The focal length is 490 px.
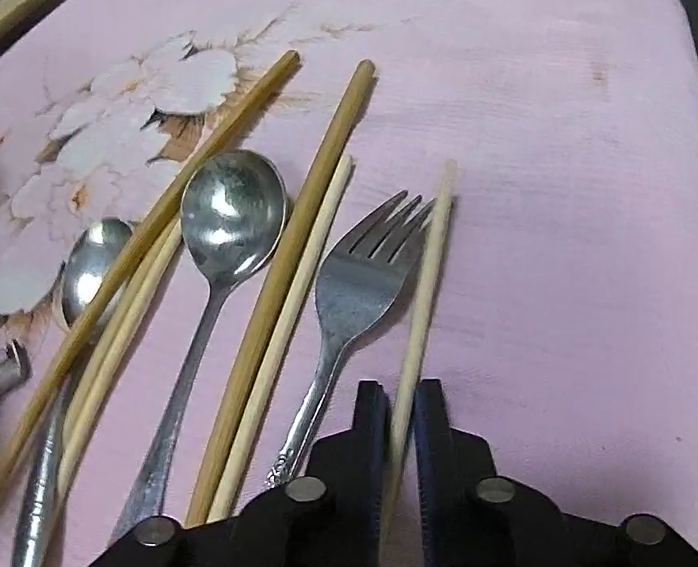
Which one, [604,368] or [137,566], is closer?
[137,566]

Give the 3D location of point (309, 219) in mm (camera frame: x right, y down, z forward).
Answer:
(-14, -22, 165)

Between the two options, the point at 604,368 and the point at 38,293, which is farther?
the point at 38,293

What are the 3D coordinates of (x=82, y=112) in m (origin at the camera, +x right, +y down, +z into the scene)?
(-0.144, -0.089, 0.221)

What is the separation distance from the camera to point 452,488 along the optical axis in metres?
0.084

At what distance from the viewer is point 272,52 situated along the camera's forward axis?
8.93 inches

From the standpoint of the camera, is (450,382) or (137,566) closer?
(137,566)

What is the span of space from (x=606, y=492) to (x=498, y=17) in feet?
0.778

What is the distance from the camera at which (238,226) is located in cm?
15.9

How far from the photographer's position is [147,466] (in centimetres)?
13.1

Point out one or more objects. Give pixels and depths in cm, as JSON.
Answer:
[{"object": "pale chopstick", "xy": [429, 287], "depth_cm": 14.3}, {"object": "long brown stick", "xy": [150, 230], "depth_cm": 16.9}, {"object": "small spoon", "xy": [96, 264], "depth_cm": 16.6}, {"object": "fork", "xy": [353, 287], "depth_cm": 13.9}, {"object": "brown chopstick", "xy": [303, 222], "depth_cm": 16.3}, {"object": "big spoon", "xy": [230, 216], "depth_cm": 15.9}]

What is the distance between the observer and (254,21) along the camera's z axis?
0.798ft

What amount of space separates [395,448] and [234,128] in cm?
14.7

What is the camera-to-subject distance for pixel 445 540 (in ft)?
0.237

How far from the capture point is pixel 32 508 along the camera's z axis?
121 mm

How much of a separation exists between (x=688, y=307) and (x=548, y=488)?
2.99 inches

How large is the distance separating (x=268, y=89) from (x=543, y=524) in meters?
0.202

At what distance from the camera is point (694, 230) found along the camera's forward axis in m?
0.145
